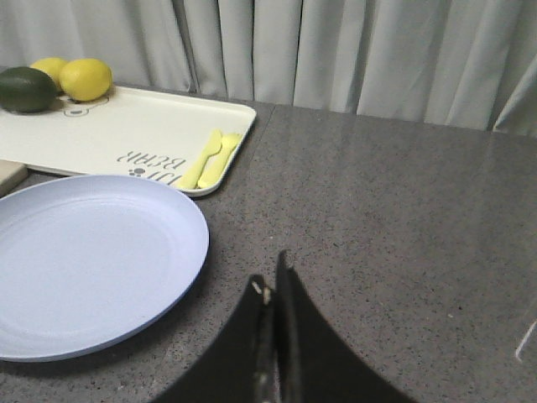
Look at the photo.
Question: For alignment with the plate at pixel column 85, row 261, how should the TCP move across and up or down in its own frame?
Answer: 173 millimetres to the left, then 126 millimetres down

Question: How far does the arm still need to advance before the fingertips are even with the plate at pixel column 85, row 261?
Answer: 241 millimetres

